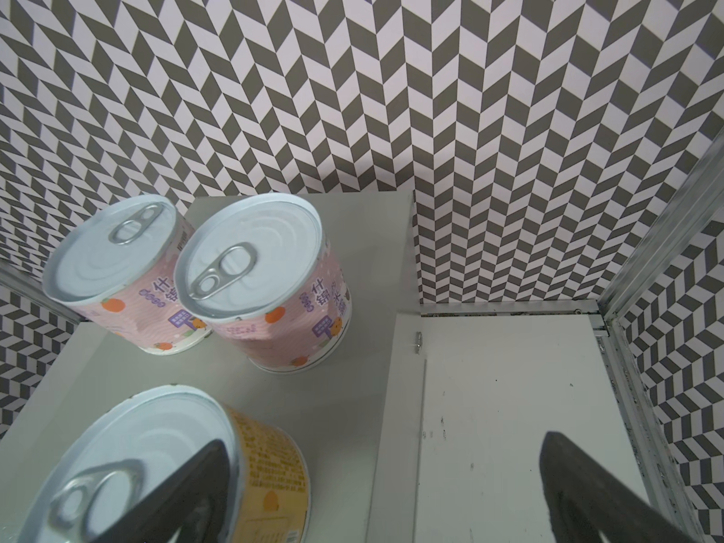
Q1. How much more distant than the spot at pixel (317,316) is the spot at pixel (292,98)? Tell me briefly.
A1. Estimated 0.183 meters.

Q2. The spot at pixel (303,88) vs the spot at pixel (363,253): is the first one nearer the camera? Yes or no?
A2. no

Q3. From this vantage point, how far off is the spot at pixel (424,196)? Answer in a sentence.
A3. It's roughly 0.410 meters from the lens.

Q4. Estimate depth: the spot at pixel (79,221). Tell me briefly.
A4. Roughly 0.546 meters from the viewpoint.

Q5. Give the 3D distance separating the spot at pixel (303,88) and the spot at pixel (363,253). Tell me briefly.
A5. approx 0.211 meters

Q6. Does the gap between the lens and the spot at pixel (472,136) exceed 0.6 meters? Yes or no?
A6. no

